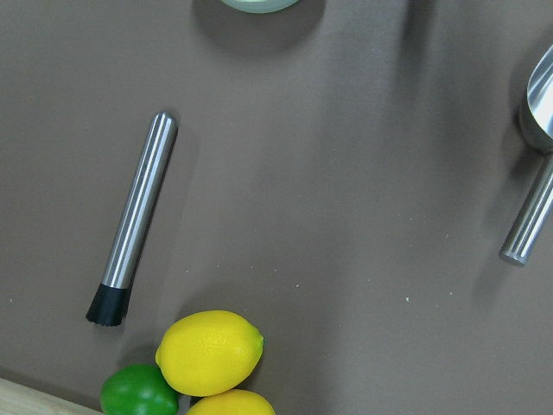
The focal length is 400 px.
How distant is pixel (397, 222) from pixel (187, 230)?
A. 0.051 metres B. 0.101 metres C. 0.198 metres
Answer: C
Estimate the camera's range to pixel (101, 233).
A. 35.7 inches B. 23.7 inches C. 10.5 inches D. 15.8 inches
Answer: D
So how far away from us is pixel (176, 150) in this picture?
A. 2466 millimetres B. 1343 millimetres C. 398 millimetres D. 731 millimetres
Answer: C
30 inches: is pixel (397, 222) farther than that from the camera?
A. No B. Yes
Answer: A
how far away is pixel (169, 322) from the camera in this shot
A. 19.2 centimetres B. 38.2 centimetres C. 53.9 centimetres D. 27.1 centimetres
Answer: B
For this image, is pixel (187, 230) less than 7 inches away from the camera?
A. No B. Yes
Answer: A
